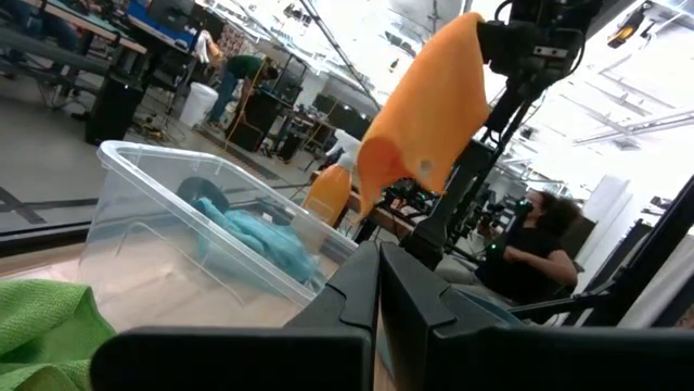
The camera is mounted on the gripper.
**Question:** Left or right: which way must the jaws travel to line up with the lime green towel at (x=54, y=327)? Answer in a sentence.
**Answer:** Relative to the end effector, the lime green towel at (x=54, y=327) falls on the left.

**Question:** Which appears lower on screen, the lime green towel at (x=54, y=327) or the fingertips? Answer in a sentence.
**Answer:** The lime green towel at (x=54, y=327) is lower in the image.

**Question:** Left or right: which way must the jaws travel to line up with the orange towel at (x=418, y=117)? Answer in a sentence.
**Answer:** Relative to the end effector, the orange towel at (x=418, y=117) falls on the right.

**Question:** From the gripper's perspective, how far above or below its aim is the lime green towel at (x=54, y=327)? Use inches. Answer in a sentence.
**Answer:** To line the gripper up with the lime green towel at (x=54, y=327) in its own frame, it must move 4.2 inches down.

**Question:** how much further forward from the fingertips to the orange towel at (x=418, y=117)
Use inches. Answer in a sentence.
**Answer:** The forward distance from the fingertips along the tool axis to the orange towel at (x=418, y=117) is 12.9 inches.

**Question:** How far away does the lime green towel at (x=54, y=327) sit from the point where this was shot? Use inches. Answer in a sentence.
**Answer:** Looking through the camera, the lime green towel at (x=54, y=327) is about 9.3 inches away.

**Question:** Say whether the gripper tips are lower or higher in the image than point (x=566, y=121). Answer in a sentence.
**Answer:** In the image, the gripper tips appear lower than point (x=566, y=121).

